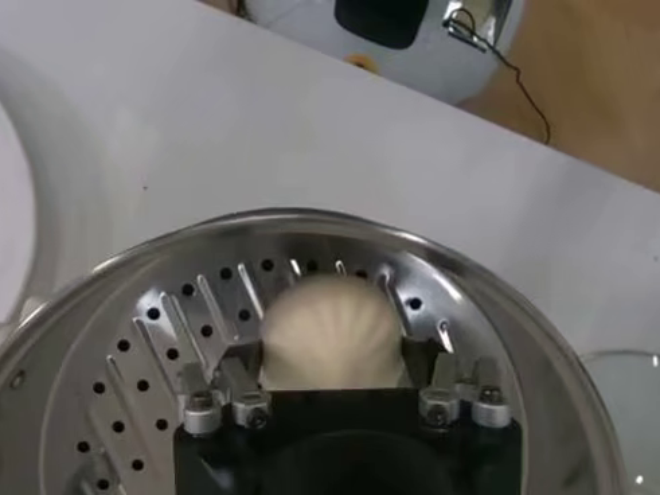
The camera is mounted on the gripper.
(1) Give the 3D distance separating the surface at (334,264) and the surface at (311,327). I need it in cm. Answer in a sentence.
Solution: The surface at (311,327) lies at a distance from the surface at (334,264) of about 3.9 centimeters.
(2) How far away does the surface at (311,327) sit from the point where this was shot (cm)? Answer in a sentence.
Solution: The camera sees the surface at (311,327) at a depth of 22.9 centimeters.
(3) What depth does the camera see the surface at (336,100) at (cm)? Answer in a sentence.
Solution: The depth of the surface at (336,100) is 38.6 centimeters.
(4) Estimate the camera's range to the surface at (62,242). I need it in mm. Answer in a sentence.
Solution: The camera sees the surface at (62,242) at a depth of 374 millimeters.
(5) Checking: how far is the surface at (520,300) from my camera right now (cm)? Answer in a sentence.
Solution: The depth of the surface at (520,300) is 18.2 centimeters.
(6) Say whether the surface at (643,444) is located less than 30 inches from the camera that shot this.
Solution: yes
